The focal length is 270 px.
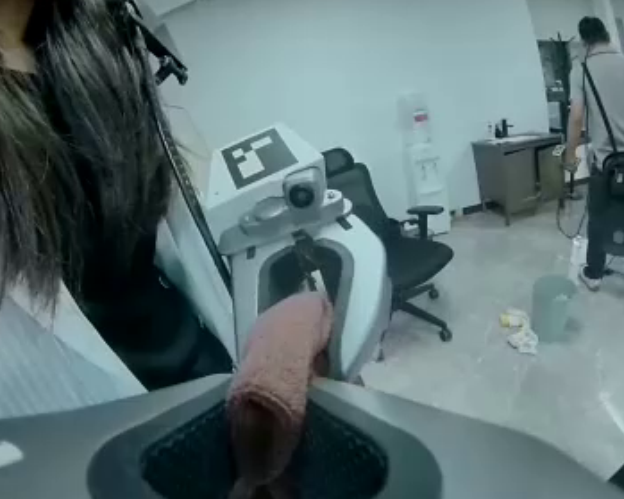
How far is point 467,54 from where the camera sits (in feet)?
7.182

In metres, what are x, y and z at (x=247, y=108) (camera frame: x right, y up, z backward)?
(-0.587, 1.345, -2.333)

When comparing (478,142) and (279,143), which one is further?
(478,142)

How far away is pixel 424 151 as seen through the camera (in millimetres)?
2349

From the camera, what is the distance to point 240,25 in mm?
2013

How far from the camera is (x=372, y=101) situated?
2365 millimetres

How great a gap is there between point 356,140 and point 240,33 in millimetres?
1509

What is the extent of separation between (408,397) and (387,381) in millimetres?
141

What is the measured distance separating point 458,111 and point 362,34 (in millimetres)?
1203

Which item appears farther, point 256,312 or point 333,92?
point 333,92

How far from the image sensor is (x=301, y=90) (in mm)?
2300

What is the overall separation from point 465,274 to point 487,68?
6.970 feet

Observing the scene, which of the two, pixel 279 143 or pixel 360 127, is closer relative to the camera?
pixel 279 143

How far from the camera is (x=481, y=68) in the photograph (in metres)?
2.243

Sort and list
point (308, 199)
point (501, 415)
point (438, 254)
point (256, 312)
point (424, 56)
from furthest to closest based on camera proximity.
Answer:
point (424, 56) → point (438, 254) → point (501, 415) → point (308, 199) → point (256, 312)

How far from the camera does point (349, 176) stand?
5.967 ft

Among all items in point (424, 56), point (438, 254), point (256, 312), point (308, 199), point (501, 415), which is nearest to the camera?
point (256, 312)

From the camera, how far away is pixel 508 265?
186.3 centimetres

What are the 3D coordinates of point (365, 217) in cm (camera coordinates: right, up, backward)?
(35.4, 21.0, -177.6)

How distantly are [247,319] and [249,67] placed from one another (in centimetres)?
273.1

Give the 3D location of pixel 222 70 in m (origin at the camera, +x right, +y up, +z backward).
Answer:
(-0.806, 1.697, -2.173)

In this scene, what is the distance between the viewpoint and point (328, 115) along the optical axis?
2.403 metres

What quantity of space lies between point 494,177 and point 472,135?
50.6 cm
